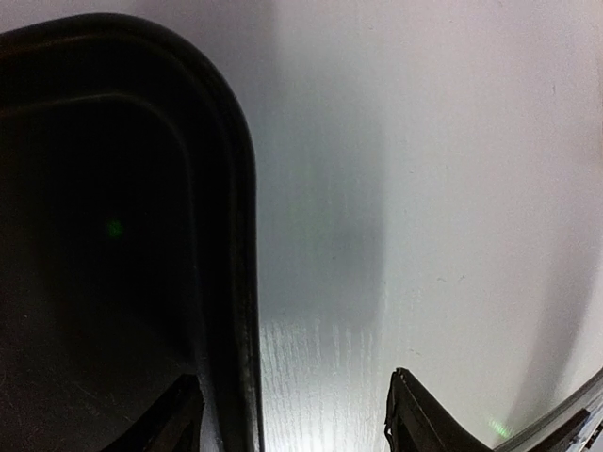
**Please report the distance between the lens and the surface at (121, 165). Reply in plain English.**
Depth: 79mm.

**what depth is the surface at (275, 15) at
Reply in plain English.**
About 77mm.

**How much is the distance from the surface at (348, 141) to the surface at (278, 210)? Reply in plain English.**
Somewhere around 29mm.

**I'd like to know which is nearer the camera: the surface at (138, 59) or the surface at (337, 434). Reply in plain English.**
It looks like the surface at (138, 59) is nearer.

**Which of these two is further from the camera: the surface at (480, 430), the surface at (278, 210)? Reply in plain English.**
The surface at (480, 430), it's more distant.

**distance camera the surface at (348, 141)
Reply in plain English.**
About 92mm from the camera.

